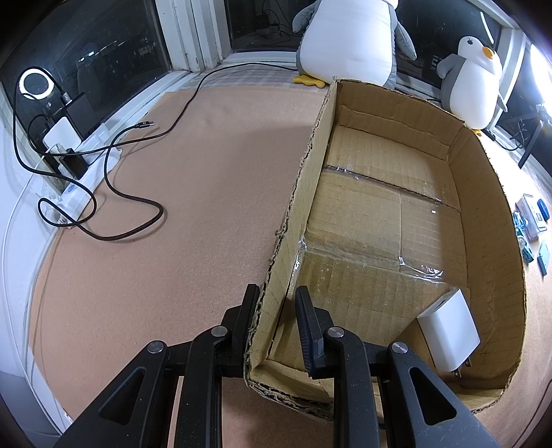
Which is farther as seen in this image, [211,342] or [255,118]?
[255,118]

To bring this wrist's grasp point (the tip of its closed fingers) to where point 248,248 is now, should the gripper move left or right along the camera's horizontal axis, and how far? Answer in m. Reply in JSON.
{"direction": "left", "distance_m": 0.020}

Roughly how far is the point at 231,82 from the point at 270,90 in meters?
0.105

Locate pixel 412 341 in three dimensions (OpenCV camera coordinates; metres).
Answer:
(0.093, 0.073, 0.109)

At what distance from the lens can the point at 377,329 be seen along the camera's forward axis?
0.117m

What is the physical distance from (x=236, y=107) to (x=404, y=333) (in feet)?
1.061

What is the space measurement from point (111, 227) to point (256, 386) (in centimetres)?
20.9

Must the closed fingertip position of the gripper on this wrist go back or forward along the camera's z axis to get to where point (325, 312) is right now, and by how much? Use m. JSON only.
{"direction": "back", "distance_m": 0.033}

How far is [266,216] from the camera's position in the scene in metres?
0.168

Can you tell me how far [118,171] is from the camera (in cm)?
21.6

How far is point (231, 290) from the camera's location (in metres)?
0.142

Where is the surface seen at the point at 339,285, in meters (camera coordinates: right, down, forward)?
(0.042, 0.034, 0.134)

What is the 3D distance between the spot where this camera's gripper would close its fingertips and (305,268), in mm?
25

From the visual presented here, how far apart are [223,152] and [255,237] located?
112 mm

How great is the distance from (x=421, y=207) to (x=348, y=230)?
82 mm

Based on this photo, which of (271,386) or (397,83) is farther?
(397,83)

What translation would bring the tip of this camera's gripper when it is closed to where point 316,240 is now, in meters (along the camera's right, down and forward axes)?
(0.029, -0.031, 0.020)

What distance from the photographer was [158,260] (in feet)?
0.507

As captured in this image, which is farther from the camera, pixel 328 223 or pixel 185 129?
pixel 185 129

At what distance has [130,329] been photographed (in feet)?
0.413

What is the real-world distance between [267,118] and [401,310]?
250mm

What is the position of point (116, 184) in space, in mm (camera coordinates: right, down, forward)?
(-200, -62, 204)

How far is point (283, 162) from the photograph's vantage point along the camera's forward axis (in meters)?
0.197

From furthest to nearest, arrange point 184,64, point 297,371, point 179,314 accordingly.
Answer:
point 184,64, point 179,314, point 297,371

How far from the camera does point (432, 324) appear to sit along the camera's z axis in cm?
9.5

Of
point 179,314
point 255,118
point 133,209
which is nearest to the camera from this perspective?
point 179,314

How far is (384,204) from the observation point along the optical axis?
0.165 metres
